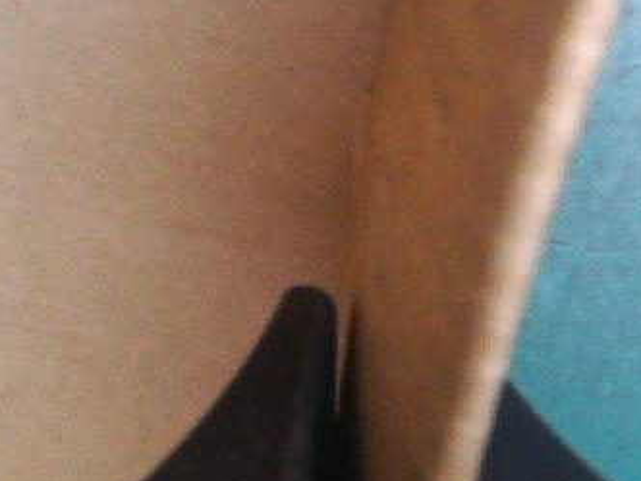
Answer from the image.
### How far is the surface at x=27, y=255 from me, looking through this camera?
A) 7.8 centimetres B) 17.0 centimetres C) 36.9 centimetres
B) 17.0 centimetres

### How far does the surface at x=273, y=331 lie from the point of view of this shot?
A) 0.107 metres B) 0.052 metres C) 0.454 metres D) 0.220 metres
A) 0.107 metres

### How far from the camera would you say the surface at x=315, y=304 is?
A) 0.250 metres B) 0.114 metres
B) 0.114 metres

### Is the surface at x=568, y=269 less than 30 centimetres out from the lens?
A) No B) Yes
B) Yes

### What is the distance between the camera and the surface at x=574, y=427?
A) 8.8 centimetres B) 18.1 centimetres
B) 18.1 centimetres

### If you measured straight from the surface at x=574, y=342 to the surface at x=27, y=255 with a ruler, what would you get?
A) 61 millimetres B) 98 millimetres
B) 98 millimetres

